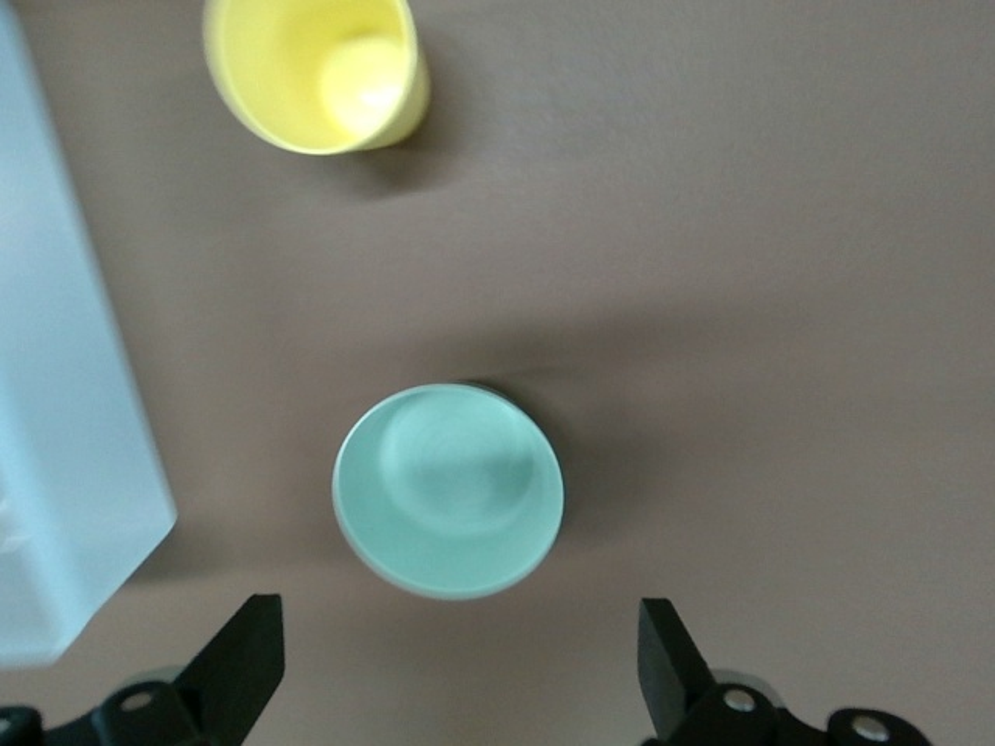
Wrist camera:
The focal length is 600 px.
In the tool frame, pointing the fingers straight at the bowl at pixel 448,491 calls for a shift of 2.2 centimeters to the left and 2.2 centimeters down.
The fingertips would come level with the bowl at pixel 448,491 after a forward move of 19.6 centimeters.
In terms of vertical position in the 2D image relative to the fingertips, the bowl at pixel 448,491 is further up.
